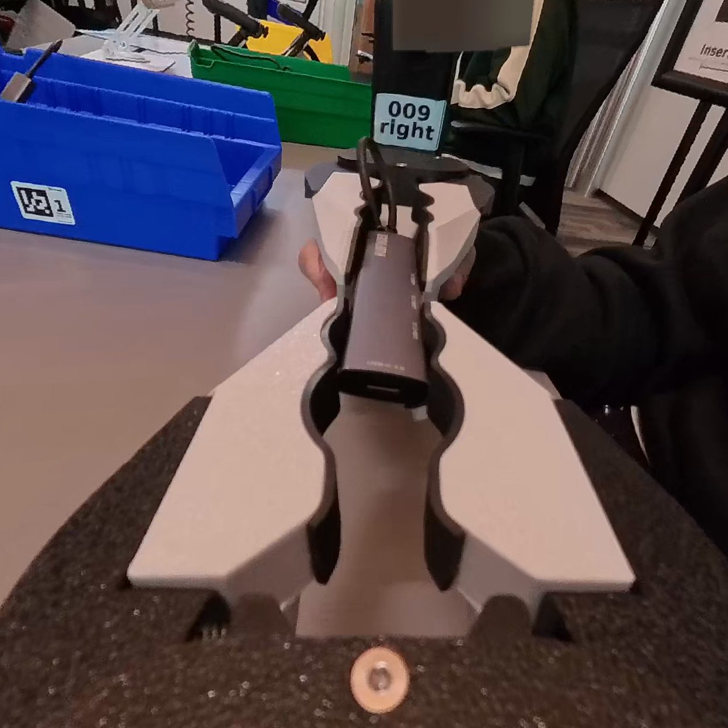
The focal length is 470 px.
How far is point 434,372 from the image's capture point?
0.10m

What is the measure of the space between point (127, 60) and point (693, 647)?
4.642ft

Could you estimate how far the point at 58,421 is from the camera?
0.25 m

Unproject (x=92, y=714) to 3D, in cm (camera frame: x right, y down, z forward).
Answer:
(-2.7, 3.5, 4.9)

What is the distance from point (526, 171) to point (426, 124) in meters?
1.11

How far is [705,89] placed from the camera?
58.9cm

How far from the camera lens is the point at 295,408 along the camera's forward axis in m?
0.09

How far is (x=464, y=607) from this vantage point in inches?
7.99

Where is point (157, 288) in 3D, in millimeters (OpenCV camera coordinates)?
(-155, -58, 365)

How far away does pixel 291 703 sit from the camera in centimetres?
4.9

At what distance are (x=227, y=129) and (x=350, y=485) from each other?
0.44m

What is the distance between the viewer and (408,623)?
19.4cm

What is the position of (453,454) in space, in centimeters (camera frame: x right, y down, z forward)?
(1.6, 1.6, 8.2)

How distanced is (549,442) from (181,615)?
0.207 feet

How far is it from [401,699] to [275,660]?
1.4cm

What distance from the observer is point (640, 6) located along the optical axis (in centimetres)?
107.1

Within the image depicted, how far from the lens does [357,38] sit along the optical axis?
129.54 inches

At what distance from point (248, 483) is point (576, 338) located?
33.2 centimetres
